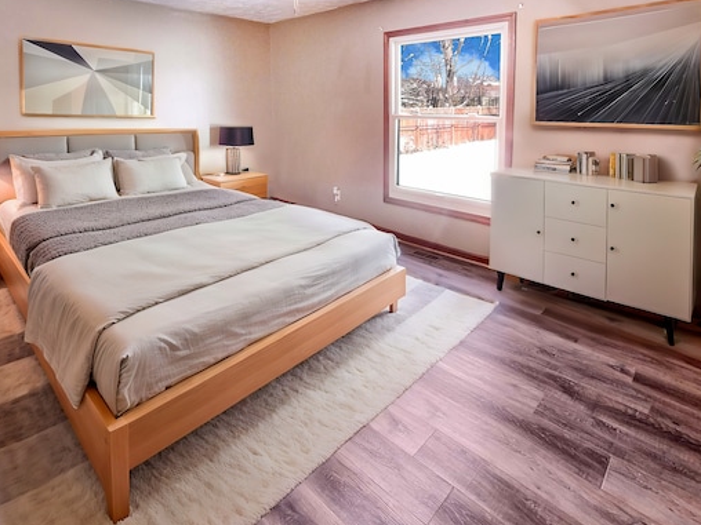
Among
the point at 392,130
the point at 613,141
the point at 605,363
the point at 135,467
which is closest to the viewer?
the point at 135,467

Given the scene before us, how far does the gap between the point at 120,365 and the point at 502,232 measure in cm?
274

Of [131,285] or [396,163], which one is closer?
[131,285]

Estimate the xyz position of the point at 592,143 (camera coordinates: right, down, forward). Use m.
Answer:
(1.73, -0.85, 3.34)

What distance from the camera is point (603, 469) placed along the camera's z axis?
1889 millimetres

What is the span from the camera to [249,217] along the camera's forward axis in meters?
3.25

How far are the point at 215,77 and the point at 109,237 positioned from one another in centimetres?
314

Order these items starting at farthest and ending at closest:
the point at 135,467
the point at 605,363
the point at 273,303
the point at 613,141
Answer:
the point at 613,141 → the point at 605,363 → the point at 273,303 → the point at 135,467

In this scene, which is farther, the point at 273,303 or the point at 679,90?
the point at 679,90

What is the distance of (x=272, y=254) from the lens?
2523 mm

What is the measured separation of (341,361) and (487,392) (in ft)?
2.56

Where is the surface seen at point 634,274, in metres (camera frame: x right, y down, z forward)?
(1.72, 0.07, 2.87)

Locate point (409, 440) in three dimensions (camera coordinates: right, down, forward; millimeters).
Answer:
(252, 767, 2039)

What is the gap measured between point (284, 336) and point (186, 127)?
3.69 meters

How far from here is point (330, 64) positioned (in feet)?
16.4

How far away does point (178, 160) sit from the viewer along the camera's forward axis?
435cm

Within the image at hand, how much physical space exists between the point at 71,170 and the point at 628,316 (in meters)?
4.29

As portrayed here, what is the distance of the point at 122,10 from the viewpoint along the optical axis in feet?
14.0

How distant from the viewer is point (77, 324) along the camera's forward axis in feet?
5.99

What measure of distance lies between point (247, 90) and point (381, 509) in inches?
199

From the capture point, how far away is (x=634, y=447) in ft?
6.59

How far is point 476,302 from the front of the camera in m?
3.40

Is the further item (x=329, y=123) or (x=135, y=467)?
(x=329, y=123)
